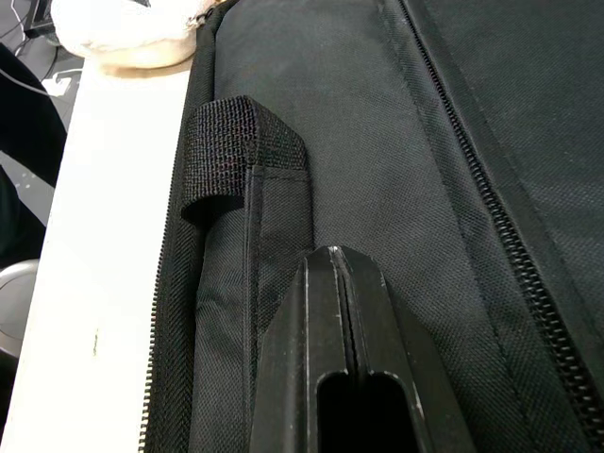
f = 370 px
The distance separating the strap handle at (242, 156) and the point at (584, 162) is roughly 9 cm.
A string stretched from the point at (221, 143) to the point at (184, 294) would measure 5 cm.
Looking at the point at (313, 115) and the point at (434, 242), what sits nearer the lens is the point at (434, 242).
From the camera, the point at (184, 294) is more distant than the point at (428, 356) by 4 cm.
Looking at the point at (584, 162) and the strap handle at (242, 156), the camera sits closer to the point at (584, 162).
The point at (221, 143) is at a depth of 12 cm.
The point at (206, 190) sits 11 cm from the camera.
